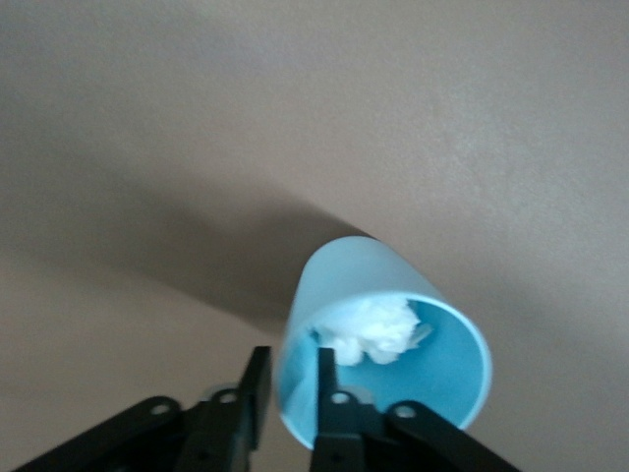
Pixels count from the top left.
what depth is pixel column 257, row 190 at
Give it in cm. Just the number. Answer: 18.5
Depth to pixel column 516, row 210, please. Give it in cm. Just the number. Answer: 19.5
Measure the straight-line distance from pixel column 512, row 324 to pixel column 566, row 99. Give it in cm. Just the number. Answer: 12.2
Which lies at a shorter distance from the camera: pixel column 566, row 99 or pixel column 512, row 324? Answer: pixel column 566, row 99
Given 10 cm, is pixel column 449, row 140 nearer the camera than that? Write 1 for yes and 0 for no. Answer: 0
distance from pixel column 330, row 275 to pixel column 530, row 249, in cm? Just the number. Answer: 11.9
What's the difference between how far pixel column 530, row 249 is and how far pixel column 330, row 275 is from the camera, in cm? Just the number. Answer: 4.9
